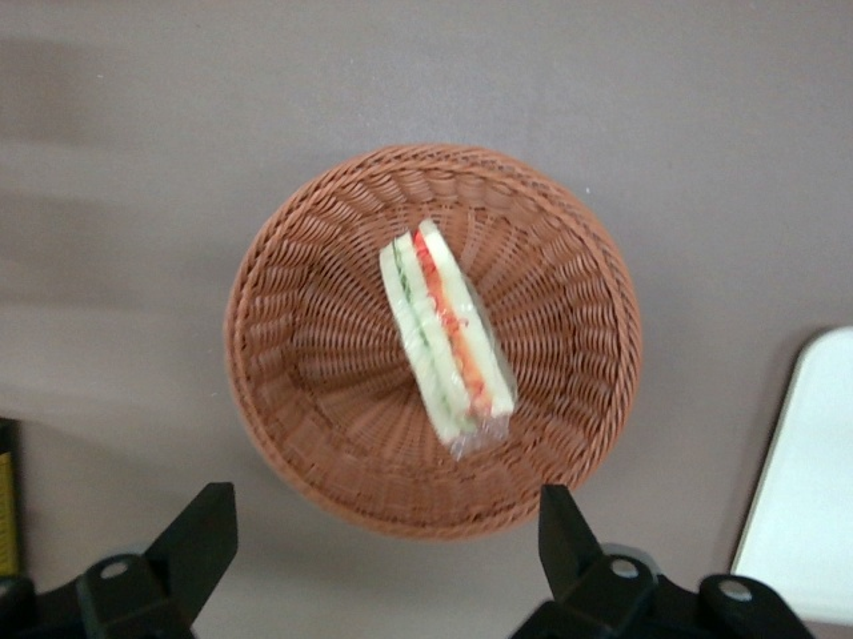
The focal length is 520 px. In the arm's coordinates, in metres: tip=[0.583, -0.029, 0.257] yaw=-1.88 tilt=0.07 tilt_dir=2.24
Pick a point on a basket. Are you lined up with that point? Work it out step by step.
Basket: pixel (308, 348)
Spot straight below the gripper: (418, 357)
Gap right in the picture ≈ -0.093 m
Gap up in the picture ≈ -0.020 m
Picture right, in the arm's axes = (cos(yaw), sin(yaw)) = (cos(-1.88), sin(-1.88)) = (-0.304, -0.953)
Picture up, in the arm's axes = (-sin(yaw), cos(yaw)) = (0.953, -0.304)
Move = gap right × picture right + gap up × picture up = -0.093 × (-0.304, -0.953) + (-0.020) × (0.953, -0.304) = (0.009, 0.095) m
New position = tip + move = (0.583, -0.029) + (0.009, 0.095) = (0.592, 0.066) m
Length of the move = √(0.009² + 0.095²) = 0.095 m
Lined up (within 0.02 m)? 0.095 ≥ 0.02, so no
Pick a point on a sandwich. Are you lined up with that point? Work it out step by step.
Sandwich: pixel (444, 333)
Spot straight below the gripper: (418, 357)
Gap right in the picture ≈ 0.016 m
Gap up in the picture ≈ 0.013 m
Picture right, in the arm's axes = (cos(yaw), sin(yaw)) = (cos(-1.88), sin(-1.88)) = (-0.304, -0.953)
Picture up, in the arm's axes = (-sin(yaw), cos(yaw)) = (0.953, -0.304)
Move = gap right × picture right + gap up × picture up = 0.016 × (-0.304, -0.953) + 0.013 × (0.953, -0.304) = (0.008, -0.019) m
New position = tip + move = (0.583, -0.029) + (0.008, -0.019) = (0.591, -0.048) m
Length of the move = √(0.008² + (-0.019)²) = 0.021 m
Lined up (within 0.02 m)? 0.021 ≥ 0.02, so no
